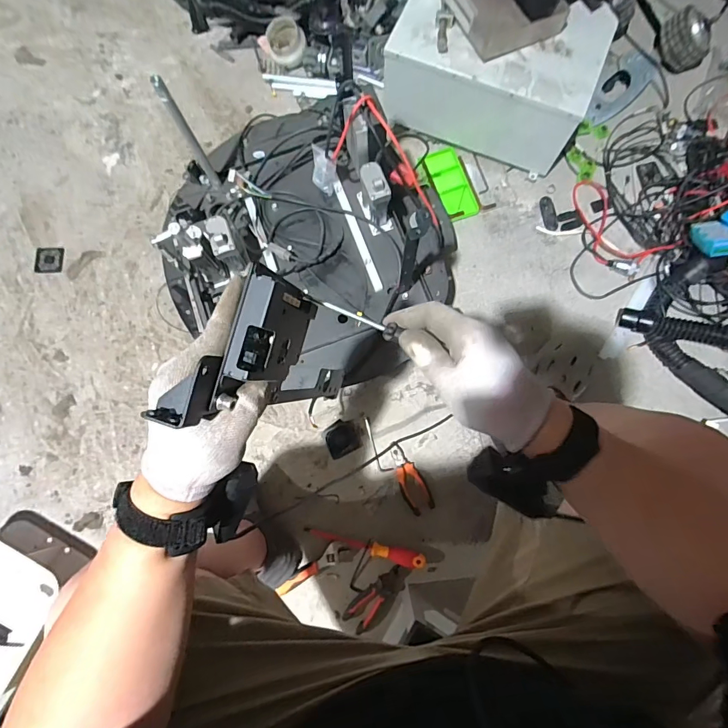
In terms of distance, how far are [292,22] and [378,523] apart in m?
1.230

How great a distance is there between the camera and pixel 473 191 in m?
1.010

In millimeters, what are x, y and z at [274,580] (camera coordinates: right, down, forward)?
(-167, 406, 780)

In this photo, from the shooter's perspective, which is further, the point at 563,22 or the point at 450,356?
the point at 563,22

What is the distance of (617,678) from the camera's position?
0.374 m

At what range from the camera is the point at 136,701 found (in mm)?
296

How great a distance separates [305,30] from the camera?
1046 mm

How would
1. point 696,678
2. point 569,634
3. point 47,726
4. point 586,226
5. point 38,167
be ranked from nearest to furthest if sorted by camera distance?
point 47,726 < point 696,678 < point 569,634 < point 586,226 < point 38,167

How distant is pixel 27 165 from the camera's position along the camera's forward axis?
1.071 metres

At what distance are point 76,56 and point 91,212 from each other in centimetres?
46.4

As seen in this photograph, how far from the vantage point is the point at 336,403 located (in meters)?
0.925

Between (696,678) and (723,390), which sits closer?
(696,678)

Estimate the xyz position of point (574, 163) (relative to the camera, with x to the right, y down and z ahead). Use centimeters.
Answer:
(50.7, -48.2, 100.1)

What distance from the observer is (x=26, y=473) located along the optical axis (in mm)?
917

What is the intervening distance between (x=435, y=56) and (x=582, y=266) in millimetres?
555

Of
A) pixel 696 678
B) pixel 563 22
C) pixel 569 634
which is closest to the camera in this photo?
pixel 696 678

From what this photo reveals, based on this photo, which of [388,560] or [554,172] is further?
[554,172]

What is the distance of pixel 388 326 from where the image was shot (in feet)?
1.150

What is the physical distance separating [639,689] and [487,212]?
0.920m

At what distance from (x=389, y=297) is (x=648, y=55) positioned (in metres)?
0.930

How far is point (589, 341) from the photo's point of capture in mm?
918

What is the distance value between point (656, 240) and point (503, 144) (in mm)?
415

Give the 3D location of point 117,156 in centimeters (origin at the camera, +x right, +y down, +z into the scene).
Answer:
(-63.6, -53.7, 107.4)
